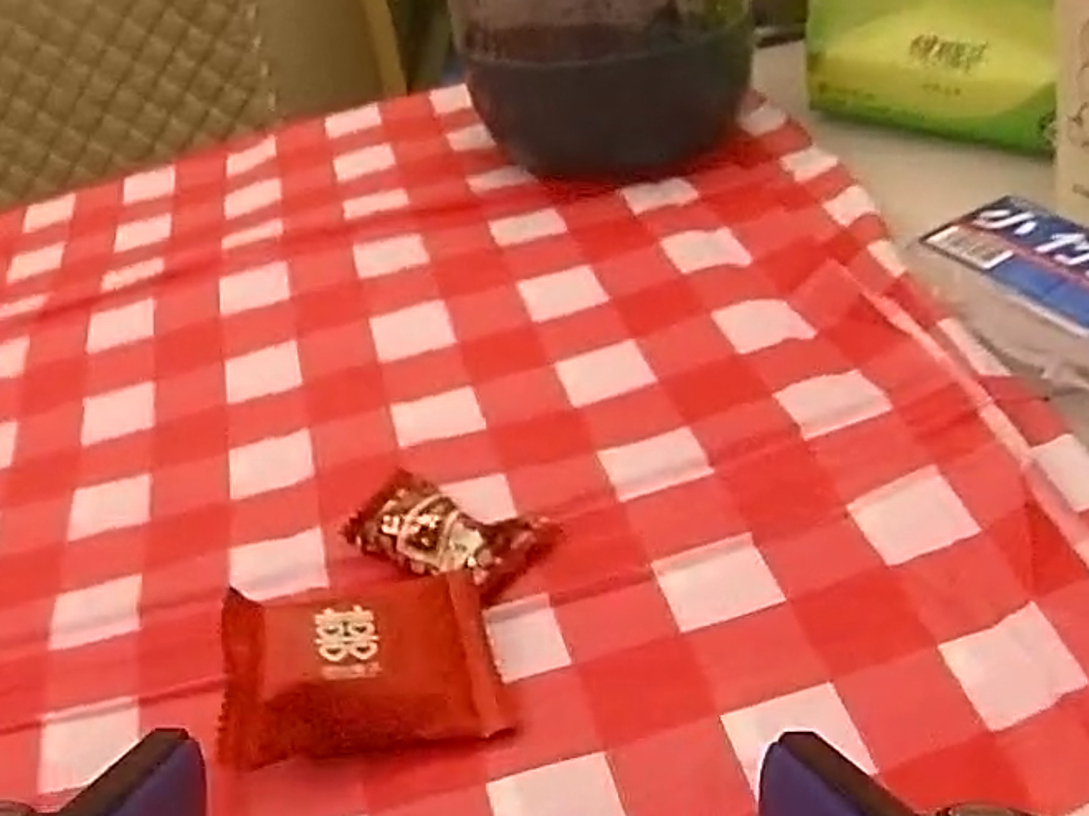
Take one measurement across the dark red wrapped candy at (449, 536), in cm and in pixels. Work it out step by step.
Physical size ≈ 5.0 cm
Endpoints: (363, 503), (530, 567)
Size in the image = √((530 - 363)² + (567 - 503)²) = 179 px
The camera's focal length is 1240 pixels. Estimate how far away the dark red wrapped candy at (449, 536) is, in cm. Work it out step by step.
Distance from the camera = focal length × physical size / size in the image = 1240 × 5.0 / 179 = 34.6 cm
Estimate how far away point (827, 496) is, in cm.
32.6
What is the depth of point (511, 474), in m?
0.362
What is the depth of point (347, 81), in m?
1.392
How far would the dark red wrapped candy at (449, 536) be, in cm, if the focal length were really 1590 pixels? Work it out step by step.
Distance from the camera = focal length × physical size / size in the image = 1590 × 5.0 / 179 = 44.4 cm
